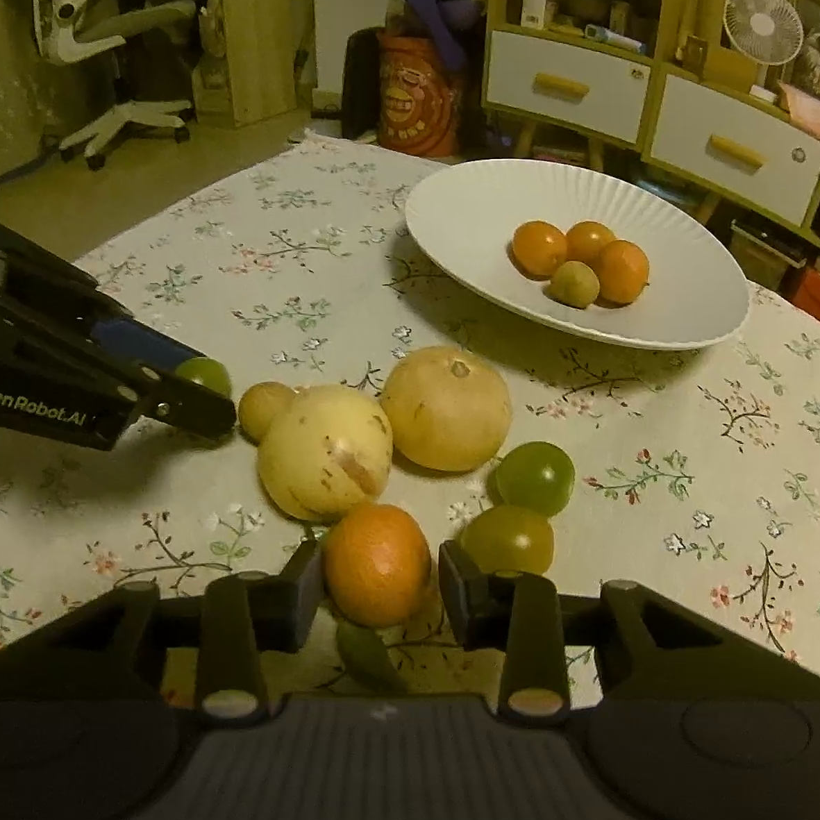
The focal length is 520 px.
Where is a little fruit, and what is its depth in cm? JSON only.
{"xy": [376, 553], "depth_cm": 15.0}
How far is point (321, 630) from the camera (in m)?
0.166
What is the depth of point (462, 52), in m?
1.010
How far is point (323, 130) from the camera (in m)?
1.422
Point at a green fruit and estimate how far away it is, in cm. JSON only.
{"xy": [534, 478], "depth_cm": 18.5}
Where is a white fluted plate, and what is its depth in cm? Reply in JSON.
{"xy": [464, 211], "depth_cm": 30.6}
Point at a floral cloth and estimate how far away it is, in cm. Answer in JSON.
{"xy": [758, 478], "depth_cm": 20.0}
